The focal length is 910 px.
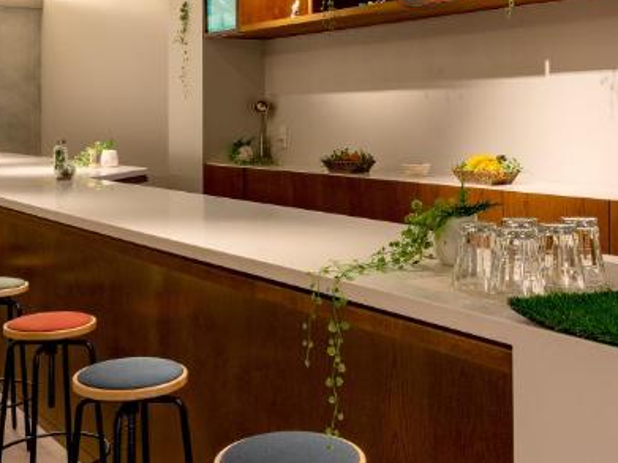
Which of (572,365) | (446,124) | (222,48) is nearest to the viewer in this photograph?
(572,365)

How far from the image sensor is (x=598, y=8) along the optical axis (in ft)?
13.7

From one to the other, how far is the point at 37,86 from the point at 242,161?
4.88 metres

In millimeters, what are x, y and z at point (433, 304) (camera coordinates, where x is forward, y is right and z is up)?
(1770, 239, -135)

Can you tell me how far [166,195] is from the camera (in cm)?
409

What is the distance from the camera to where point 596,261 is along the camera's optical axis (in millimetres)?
1852

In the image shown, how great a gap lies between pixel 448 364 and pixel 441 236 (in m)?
0.36

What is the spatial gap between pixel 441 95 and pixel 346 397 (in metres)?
3.29

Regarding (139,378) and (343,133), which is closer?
(139,378)

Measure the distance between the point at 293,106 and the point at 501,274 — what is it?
14.8ft

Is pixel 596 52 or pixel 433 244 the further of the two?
pixel 596 52

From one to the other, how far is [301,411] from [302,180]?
3.17 meters

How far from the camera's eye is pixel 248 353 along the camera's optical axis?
2.47m

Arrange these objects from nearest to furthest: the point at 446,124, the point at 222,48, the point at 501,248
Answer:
the point at 501,248
the point at 446,124
the point at 222,48

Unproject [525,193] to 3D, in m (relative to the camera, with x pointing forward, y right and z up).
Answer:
(4.07, 0.97, 0.18)

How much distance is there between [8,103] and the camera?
32.2 feet

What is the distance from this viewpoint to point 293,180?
5424mm

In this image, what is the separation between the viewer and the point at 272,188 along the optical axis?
557cm

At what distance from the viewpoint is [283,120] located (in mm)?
6331

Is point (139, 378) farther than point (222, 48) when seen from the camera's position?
No

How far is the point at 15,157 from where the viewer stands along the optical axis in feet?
23.9

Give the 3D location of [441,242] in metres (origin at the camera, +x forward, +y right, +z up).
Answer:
(2.09, 0.30, -0.02)

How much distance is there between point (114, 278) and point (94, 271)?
0.21 metres
